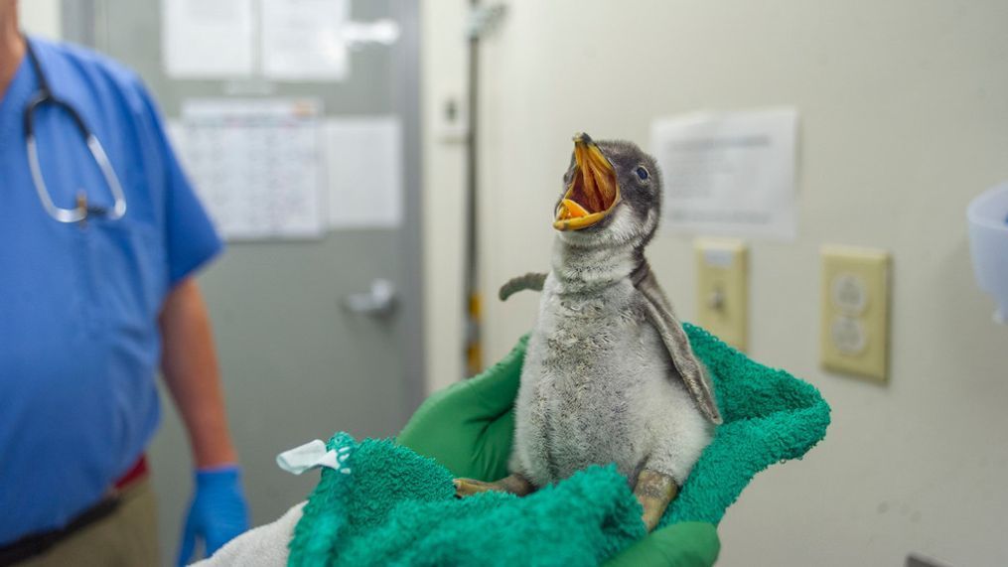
the penguin chick at (607, 346) depth: 0.61 meters
the wall-mounted paper at (255, 165) camera range: 1.74 meters
point (291, 148) vs point (625, 198) nearer camera: Point (625, 198)
